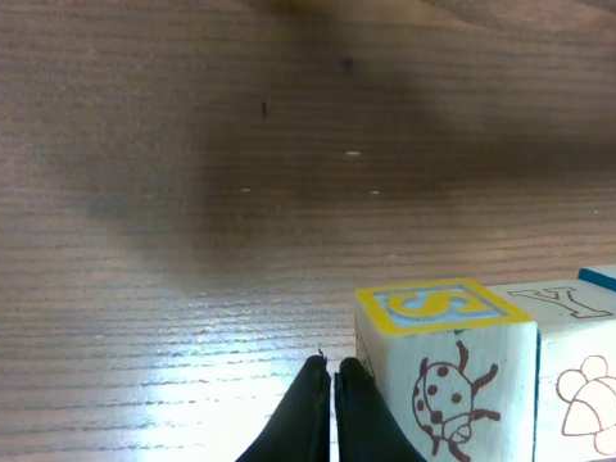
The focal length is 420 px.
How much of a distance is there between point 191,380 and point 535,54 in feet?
0.64

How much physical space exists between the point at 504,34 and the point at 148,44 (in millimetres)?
144

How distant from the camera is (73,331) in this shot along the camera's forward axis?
6.02 inches

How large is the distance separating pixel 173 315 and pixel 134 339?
0.054 ft

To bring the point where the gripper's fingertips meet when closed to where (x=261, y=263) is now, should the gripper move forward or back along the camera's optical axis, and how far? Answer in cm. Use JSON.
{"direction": "forward", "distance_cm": 6.6}

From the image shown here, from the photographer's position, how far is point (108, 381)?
155 mm

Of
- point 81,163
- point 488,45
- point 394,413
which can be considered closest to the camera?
point 394,413

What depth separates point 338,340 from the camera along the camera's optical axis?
0.17m

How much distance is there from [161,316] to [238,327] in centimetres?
2.8

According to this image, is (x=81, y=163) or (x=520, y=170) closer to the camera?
(x=81, y=163)

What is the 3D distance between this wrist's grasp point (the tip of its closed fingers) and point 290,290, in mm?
70

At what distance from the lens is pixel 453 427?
7.8 cm

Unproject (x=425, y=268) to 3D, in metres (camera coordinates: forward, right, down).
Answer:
(0.171, 0.049, 0.016)

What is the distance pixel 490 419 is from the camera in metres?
0.08

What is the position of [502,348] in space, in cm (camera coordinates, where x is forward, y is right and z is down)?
(7.7, 3.7, 2.2)

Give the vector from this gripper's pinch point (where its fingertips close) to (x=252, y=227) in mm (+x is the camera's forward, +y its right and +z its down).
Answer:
(65, -26, -35)

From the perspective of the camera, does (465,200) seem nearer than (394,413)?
No

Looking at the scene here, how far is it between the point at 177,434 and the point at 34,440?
0.05m

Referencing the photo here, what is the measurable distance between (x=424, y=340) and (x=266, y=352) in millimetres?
100

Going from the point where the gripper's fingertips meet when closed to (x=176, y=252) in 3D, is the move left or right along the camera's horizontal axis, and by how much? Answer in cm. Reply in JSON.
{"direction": "left", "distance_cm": 5.3}

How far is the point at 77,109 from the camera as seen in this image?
0.492 ft

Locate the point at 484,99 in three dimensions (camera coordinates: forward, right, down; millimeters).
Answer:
(172, 75, -56)

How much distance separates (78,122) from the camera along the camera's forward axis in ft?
0.49

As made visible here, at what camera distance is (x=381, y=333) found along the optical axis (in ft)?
0.25

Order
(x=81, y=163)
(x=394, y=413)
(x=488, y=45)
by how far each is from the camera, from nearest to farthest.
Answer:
(x=394, y=413), (x=81, y=163), (x=488, y=45)

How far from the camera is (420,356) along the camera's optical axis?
0.07m

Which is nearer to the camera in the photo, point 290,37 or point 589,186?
point 290,37
